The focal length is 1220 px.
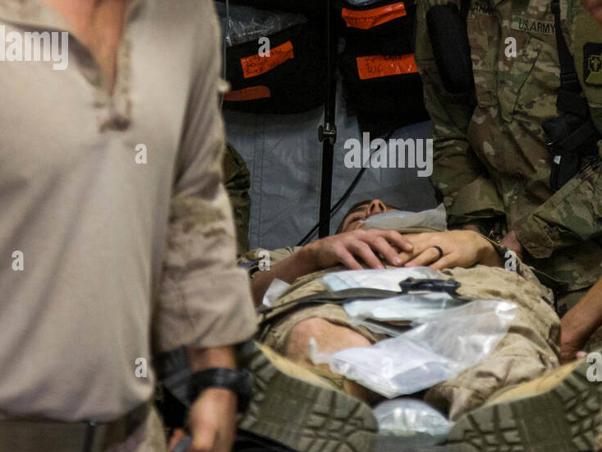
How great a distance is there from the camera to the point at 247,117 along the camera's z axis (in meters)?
3.66

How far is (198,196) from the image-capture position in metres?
1.42

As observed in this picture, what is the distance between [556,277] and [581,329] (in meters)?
0.74

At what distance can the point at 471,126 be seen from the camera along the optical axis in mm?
3129

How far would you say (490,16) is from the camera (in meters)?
3.03

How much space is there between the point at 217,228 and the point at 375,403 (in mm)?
831

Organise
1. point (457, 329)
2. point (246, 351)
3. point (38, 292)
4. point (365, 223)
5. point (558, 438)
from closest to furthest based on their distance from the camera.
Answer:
point (38, 292) < point (246, 351) < point (558, 438) < point (457, 329) < point (365, 223)

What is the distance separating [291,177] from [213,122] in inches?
87.7

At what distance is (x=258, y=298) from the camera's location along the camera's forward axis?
9.14 ft

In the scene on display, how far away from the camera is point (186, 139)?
4.58ft

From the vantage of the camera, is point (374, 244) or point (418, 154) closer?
point (374, 244)

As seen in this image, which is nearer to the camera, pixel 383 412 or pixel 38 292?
pixel 38 292

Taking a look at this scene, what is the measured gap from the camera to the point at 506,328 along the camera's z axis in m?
2.29

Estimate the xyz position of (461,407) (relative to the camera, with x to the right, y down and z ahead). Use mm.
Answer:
(264, 299, 2017)

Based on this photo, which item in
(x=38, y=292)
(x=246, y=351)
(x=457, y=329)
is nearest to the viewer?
(x=38, y=292)

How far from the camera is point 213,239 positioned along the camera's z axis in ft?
4.70

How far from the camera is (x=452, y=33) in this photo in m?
3.08

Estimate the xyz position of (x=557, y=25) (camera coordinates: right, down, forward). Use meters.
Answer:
(0.59, -0.46, 2.77)

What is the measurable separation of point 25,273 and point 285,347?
1162mm

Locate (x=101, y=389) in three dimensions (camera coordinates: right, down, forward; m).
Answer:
(-0.21, 0.17, 1.32)

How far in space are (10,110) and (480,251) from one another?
68.0 inches

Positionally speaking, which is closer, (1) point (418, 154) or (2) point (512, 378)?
(2) point (512, 378)

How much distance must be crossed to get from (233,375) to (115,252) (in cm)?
24
